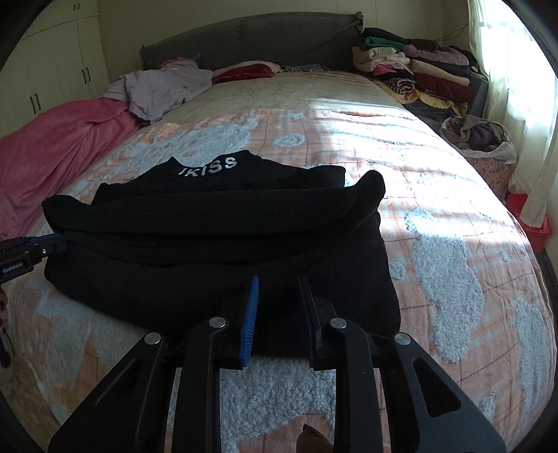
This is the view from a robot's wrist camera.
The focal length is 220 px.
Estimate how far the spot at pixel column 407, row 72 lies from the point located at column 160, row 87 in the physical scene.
Around 1.510 m, point to point.

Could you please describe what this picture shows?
A black long-sleeved garment is laid out on a bed with a patterned cover, with dark gripper fingers in the foreground and piles of cloth at the far end of the bed.

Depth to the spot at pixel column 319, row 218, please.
Close to 0.169 m.

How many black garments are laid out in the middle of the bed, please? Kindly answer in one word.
One

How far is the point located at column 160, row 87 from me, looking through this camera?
Approximately 0.763 m.

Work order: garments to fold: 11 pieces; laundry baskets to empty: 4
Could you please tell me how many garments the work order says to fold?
The work order says to fold 11 pieces.

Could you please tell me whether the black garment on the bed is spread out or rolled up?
The black garment is spread out on the bed.

